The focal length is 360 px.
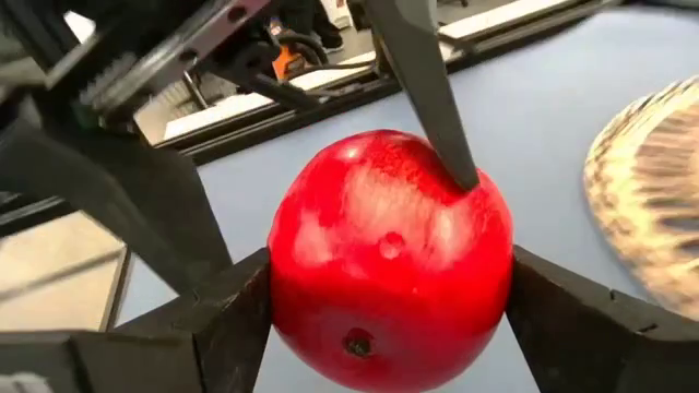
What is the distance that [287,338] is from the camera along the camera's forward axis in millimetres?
93

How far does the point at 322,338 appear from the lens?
0.284ft

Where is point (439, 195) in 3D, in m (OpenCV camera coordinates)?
(0.021, -0.001, 0.086)

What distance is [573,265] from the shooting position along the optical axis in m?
0.232

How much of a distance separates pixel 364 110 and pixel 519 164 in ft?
0.711

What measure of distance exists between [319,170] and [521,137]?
0.317 m

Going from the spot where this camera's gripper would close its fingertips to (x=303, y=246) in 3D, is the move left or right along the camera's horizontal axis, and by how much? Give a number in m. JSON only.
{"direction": "left", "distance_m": 0.022}

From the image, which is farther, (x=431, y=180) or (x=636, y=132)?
(x=636, y=132)

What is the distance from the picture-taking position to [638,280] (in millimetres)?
212

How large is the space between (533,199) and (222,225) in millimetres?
285

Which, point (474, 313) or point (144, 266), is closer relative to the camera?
point (474, 313)

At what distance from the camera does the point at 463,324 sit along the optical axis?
0.081 meters

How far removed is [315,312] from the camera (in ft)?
0.277

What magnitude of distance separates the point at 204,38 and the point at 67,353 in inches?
3.91

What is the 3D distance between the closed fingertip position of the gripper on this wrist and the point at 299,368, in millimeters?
151

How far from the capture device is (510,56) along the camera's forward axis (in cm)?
49.4

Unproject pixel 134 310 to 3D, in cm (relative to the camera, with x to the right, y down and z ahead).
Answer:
(-18.0, 9.3, 29.1)

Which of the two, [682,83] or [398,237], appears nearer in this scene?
[398,237]

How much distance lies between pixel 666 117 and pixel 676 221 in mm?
137

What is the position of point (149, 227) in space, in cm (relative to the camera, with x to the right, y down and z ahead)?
(-7.4, 1.1, 12.8)

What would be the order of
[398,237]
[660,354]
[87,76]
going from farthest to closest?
1. [87,76]
2. [398,237]
3. [660,354]

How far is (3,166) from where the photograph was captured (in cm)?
10.6

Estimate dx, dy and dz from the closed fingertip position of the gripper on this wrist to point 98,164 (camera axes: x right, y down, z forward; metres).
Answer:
(-0.101, -0.031, 0.017)

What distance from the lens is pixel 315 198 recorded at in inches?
3.49

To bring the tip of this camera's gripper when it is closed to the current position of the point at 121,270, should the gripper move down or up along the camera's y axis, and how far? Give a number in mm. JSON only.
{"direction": "down", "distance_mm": 50}

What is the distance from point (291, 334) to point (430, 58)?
0.081 meters

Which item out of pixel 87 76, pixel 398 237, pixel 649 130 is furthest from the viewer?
pixel 649 130
